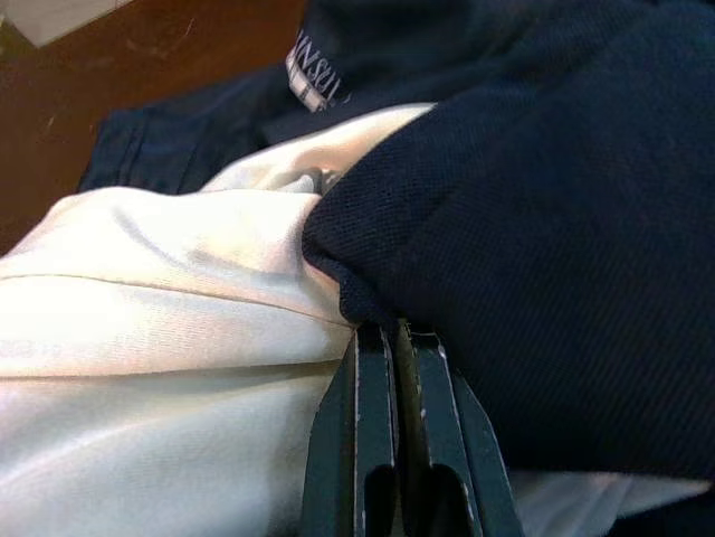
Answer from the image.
please estimate depth for the surface at (594, 65)
In inches, please. Answer in a sentence.
Answer:
The depth of the surface at (594, 65) is 3.8 inches.
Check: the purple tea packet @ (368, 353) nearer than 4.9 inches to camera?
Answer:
This image doesn't seem to have a purple tea packet in it.
How far is the navy garment @ (559, 225) from where the picture was taken (inches)? Answer in a sentence.
Answer:
The navy garment @ (559, 225) lies at roughly 3.3 inches from the camera.
